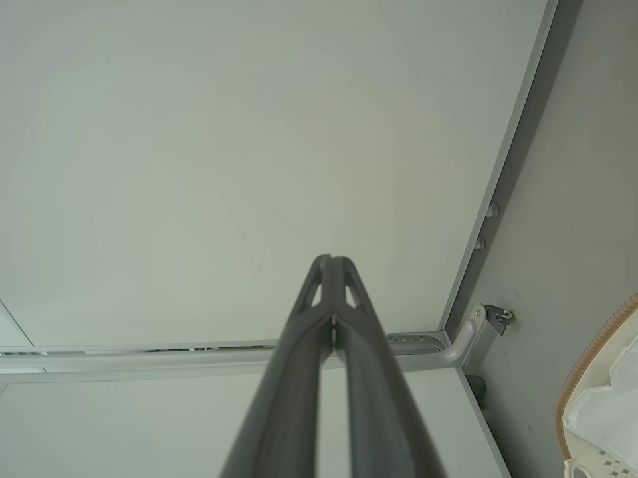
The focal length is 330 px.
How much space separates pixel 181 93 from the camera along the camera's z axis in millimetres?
550

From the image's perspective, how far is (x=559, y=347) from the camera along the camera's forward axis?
1.960 ft

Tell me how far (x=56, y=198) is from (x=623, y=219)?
985 millimetres

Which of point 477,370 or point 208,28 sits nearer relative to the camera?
point 208,28

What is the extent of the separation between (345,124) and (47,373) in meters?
0.91

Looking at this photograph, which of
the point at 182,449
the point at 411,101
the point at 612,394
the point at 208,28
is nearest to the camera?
the point at 612,394

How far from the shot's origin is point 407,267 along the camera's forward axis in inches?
31.83

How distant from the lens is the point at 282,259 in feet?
2.51

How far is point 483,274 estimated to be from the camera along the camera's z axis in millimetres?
851

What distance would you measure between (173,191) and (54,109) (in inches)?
9.06

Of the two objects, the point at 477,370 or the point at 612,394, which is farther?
the point at 477,370

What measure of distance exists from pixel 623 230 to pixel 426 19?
1.472 feet

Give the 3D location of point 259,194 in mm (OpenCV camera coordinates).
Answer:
(-121, -90, 667)

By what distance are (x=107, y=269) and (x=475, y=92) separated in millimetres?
846

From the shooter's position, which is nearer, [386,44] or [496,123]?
[386,44]

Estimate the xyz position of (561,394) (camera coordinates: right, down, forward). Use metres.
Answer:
(0.319, 0.206, 0.416)

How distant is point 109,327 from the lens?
0.84 metres

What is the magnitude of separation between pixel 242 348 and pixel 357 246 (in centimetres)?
43.9

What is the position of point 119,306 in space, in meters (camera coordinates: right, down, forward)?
(-0.493, 0.167, 0.801)

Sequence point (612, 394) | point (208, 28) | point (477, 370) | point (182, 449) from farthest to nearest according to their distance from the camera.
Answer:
point (477, 370) → point (182, 449) → point (208, 28) → point (612, 394)

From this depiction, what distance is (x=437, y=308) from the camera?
901mm

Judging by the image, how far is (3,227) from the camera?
64.4cm

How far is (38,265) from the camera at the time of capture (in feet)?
2.32
